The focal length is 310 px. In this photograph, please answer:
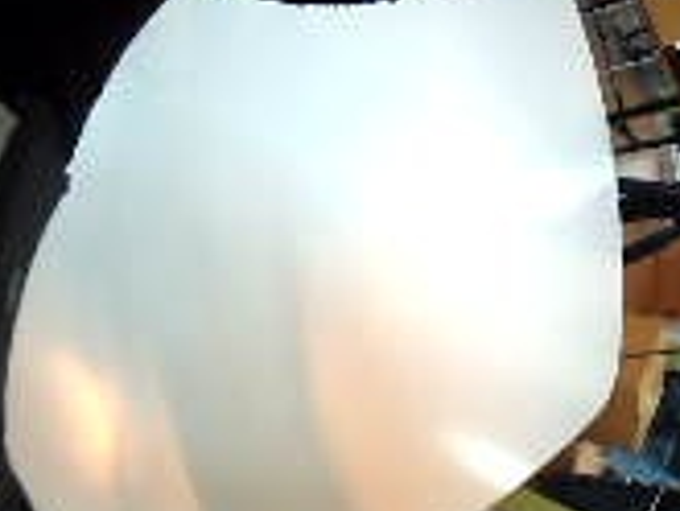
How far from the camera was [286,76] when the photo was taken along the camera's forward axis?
15.5 centimetres

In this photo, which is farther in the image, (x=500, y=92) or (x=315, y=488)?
(x=500, y=92)

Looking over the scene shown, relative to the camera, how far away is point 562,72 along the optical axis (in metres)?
0.29

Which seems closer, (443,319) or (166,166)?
(166,166)

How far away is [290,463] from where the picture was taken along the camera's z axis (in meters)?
0.15

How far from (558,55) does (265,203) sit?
0.41m

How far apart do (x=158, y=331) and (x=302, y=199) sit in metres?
0.09

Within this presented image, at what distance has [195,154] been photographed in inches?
5.38

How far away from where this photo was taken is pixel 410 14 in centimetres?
19.3

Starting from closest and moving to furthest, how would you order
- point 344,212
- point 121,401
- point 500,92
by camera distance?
point 121,401 → point 344,212 → point 500,92

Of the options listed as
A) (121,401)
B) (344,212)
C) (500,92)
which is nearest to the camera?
(121,401)

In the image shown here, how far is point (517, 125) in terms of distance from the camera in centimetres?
23.9

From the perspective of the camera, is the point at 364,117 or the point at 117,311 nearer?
the point at 117,311

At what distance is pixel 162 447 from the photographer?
0.12 meters

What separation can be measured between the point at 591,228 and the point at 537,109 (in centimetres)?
15.5

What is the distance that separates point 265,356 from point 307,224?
2.73 inches

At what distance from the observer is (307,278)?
0.16 meters

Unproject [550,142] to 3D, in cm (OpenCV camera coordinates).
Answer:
(20.8, -12.0, 26.3)

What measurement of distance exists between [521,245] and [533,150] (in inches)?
3.75

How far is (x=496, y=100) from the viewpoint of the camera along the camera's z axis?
0.750 ft

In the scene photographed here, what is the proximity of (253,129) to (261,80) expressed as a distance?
0.094ft

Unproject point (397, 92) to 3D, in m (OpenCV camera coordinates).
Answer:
(0.035, -0.105, 0.185)

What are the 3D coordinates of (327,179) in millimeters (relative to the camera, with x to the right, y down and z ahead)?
(-7, -41, 165)
